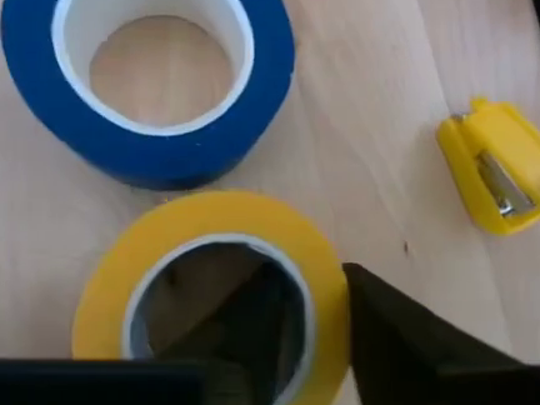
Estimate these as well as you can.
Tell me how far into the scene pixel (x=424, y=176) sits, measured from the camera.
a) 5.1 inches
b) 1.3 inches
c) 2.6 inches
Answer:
a)
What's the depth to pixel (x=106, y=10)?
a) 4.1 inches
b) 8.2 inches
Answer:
a)
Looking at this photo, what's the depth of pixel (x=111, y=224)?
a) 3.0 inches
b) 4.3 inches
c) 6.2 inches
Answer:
b)
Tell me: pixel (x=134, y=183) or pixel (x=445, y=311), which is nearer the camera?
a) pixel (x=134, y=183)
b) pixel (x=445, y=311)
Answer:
a)
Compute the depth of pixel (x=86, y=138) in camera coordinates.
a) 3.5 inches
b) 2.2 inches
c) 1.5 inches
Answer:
a)
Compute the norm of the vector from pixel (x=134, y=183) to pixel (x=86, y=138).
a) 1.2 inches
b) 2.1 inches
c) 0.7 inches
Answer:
c)
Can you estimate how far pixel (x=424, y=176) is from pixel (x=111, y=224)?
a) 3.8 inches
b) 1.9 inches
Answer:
a)
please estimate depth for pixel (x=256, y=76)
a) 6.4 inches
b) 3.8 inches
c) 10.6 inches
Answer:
b)
